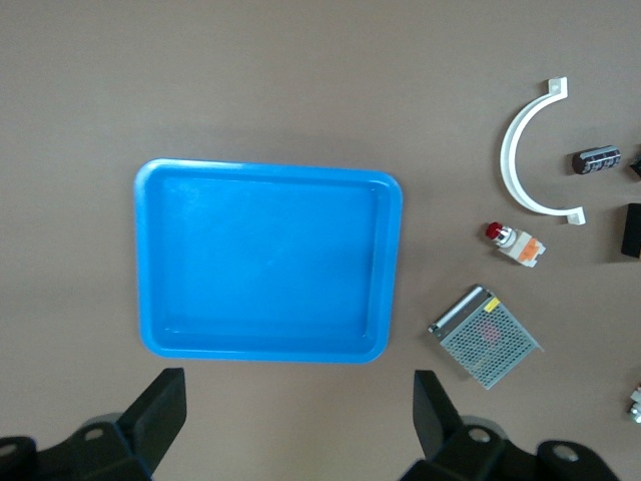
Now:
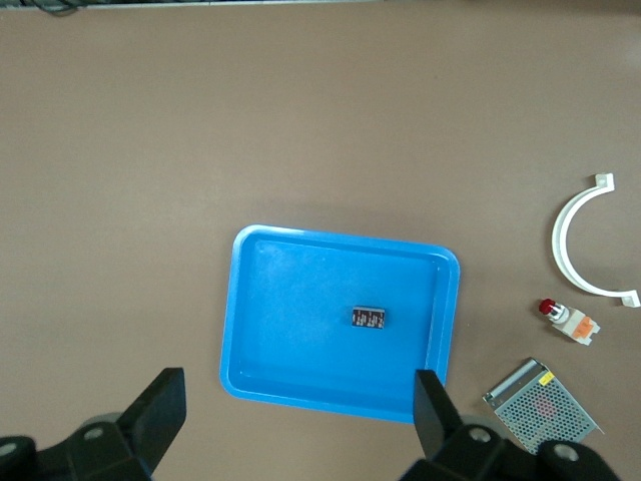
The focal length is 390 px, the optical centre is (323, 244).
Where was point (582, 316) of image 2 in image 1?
[528, 238]
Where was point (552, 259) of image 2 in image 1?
[500, 178]
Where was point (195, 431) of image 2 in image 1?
[124, 395]
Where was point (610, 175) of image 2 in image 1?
[564, 80]
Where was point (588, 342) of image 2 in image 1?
[533, 264]
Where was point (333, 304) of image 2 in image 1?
[263, 245]
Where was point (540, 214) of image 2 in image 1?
[488, 129]
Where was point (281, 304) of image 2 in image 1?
[204, 249]
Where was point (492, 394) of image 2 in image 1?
[438, 324]
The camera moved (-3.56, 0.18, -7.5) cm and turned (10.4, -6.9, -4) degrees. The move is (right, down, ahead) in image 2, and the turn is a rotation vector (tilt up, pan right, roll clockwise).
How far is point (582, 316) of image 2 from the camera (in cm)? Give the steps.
In image 1: (528, 238)
Lens distortion: small
With the camera's turn undone = (528, 238) rotated by (-10.4, 6.9, 4) degrees = (594, 329)
Parallax in y = 329 − 316 = 13 px
Pixels from centre = 329 − 244 = 85 px
Depth = (focal length × move down − pixels from centre × move ahead) ÷ parallax = (390 × 0.18 − 85 × (-7.5)) ÷ 13 = (70.2 − (-637.5)) ÷ 13 = 707.7 ÷ 13 = 54.4 cm
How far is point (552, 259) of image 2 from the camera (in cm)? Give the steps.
In image 1: (500, 178)
Lens distortion: small
With the camera's turn undone = (500, 178) rotated by (-10.4, 6.9, 4) degrees = (560, 262)
Parallax in x = 560 − 552 = 8 px, too small to triangulate
Depth ≈ 58.1 cm
